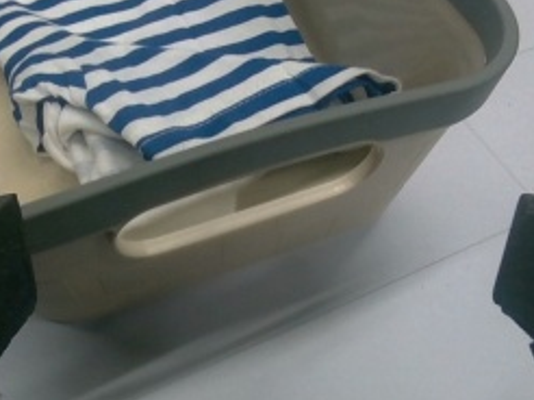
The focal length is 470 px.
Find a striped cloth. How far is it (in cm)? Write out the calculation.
Location: (146, 75)
Edges: (9, 88), (396, 88)
Span in the image = 396 - 9 = 387 px
Physical span: about 16.6 cm
Depth = focal length * physical span / span in the image = 470 * 16.6 / 387 = 20.2 cm
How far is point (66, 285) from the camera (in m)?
0.150
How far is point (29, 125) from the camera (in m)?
0.205
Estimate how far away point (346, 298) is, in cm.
19.6
